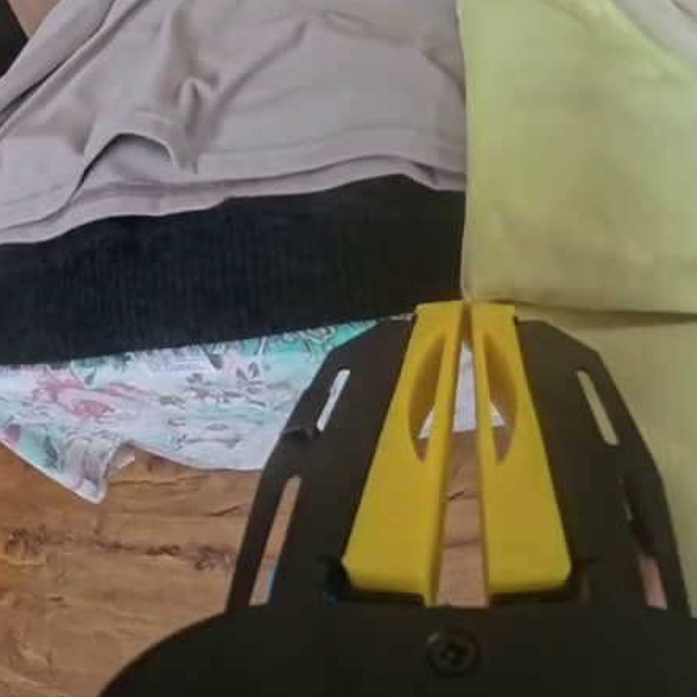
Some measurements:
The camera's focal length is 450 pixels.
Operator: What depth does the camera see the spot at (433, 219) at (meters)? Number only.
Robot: 0.228
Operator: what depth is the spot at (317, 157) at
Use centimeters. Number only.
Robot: 24.0
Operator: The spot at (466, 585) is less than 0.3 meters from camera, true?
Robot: no
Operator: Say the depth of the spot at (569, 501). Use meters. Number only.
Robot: 0.066
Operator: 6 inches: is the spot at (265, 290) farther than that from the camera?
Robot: yes
